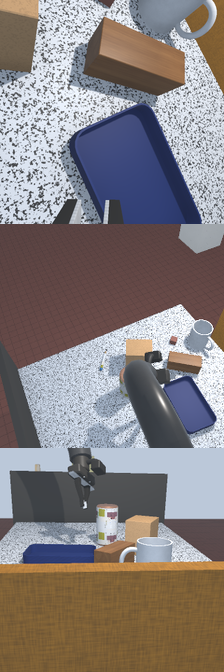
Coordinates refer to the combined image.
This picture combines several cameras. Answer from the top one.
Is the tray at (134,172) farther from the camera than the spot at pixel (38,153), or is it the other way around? the tray at (134,172)
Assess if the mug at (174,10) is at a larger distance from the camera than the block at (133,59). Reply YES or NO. YES
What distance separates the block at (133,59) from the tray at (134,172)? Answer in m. about 0.139 m
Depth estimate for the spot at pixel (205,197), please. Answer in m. about 0.288 m
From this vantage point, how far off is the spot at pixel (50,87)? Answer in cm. about 22.1 cm
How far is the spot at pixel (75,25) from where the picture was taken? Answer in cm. about 25.0 cm
